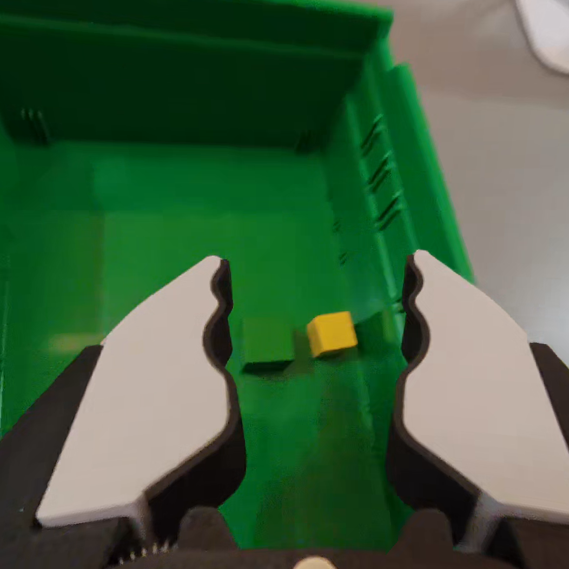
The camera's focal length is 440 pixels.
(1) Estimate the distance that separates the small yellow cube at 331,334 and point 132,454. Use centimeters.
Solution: about 17.1 centimeters
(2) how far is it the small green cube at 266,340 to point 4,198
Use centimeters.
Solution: about 15.5 centimeters
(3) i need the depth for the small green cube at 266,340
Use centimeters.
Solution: about 22.3 centimeters
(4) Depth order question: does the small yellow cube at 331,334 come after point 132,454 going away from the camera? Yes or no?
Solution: yes
